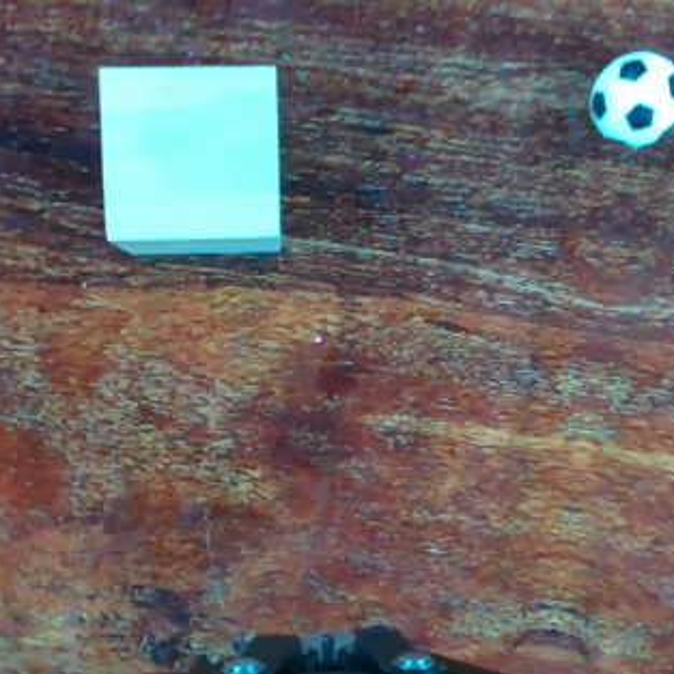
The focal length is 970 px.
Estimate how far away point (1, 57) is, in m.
0.390
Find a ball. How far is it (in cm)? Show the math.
Pixel: (640, 85)
Opposite edges: (606, 67), (667, 128)
Size in pixels = sqrt((667 - 606)^2 + (128 - 67)^2) = 86 px
Real size: about 3.4 cm
Depth = focal length * real size / size in pixels = 970 * 3.4 / 86 = 38.3 cm
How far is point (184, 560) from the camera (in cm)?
41.0
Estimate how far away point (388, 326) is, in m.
0.408
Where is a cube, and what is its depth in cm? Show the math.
Pixel: (190, 117)
Opposite edges: (102, 161), (278, 161)
Size in pixels = 278 - 102 = 176 px
Real size: about 6.1 cm
Depth = focal length * real size / size in pixels = 970 * 6.1 / 176 = 33.6 cm
